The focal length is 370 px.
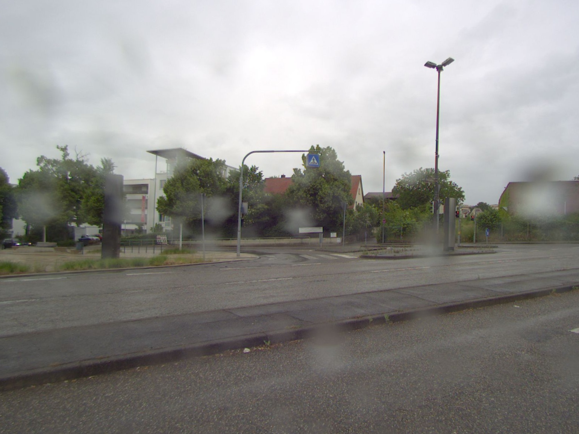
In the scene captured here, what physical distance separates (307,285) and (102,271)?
642cm

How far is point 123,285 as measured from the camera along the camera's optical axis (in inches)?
334

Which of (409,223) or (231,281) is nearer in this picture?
(231,281)

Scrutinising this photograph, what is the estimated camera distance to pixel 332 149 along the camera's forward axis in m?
43.5

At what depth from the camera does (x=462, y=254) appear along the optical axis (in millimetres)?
17810

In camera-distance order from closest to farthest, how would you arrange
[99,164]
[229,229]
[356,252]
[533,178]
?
1. [356,252]
2. [99,164]
3. [229,229]
4. [533,178]

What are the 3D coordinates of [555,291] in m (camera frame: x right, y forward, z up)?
(5.81, 8.12, -1.57)

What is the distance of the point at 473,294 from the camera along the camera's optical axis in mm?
7047

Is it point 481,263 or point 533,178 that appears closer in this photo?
point 481,263

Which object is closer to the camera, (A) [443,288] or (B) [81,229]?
(A) [443,288]

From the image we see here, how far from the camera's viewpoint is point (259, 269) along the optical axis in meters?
11.9

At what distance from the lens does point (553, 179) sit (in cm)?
6977

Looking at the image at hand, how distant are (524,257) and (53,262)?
18.5 m

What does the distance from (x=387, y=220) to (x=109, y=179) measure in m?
32.9

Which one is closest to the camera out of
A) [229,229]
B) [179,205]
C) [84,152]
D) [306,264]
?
[306,264]

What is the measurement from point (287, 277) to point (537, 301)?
554cm

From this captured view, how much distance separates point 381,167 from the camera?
141 feet

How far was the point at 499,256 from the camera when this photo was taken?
17.3m

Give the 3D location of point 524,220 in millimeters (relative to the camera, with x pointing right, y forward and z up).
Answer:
(24867, 39386, -402)

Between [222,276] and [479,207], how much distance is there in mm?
38156

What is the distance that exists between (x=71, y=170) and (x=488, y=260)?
59145 millimetres

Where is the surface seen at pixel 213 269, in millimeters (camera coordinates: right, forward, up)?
(-2376, 11563, -1585)

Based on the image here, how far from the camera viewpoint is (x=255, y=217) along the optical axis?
1867 inches
